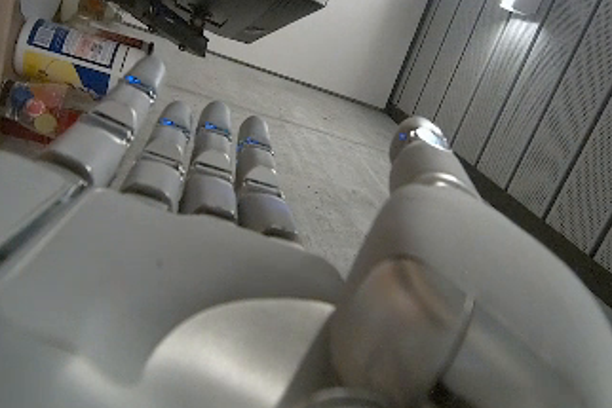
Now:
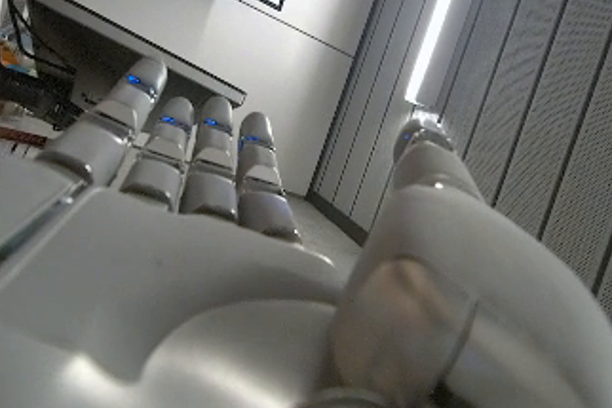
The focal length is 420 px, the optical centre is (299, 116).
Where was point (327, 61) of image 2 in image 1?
out of view
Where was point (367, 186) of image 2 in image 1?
[451, 98]
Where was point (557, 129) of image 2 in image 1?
out of view
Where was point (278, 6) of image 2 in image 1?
out of view
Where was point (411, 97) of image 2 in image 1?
[507, 3]
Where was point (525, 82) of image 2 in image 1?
out of view
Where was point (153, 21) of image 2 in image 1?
out of view
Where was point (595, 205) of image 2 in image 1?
out of view
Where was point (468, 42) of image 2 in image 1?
out of view
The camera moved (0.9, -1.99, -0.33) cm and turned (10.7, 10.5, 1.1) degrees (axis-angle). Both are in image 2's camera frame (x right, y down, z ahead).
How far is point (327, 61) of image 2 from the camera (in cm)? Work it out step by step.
Match in image 1: out of view, so can't triangulate
Estimated depth ≈ 251.0 cm
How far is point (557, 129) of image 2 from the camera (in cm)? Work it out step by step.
Match in image 1: out of view, so can't triangulate
Estimated depth ≈ 142.0 cm
